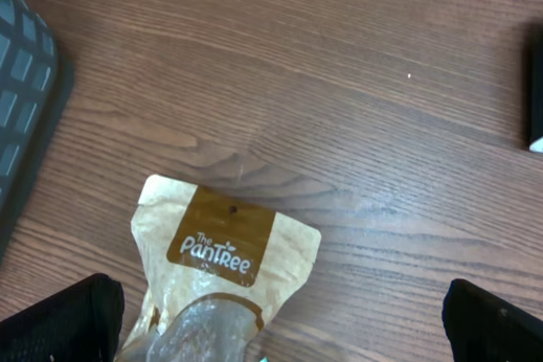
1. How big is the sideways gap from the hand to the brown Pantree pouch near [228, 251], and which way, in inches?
Estimate: 1.5 inches left.
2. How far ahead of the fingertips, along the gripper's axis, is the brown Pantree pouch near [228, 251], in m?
0.131 meters or so.
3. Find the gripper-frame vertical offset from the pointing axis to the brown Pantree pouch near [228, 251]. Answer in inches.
The gripper should go 3.6 inches down.
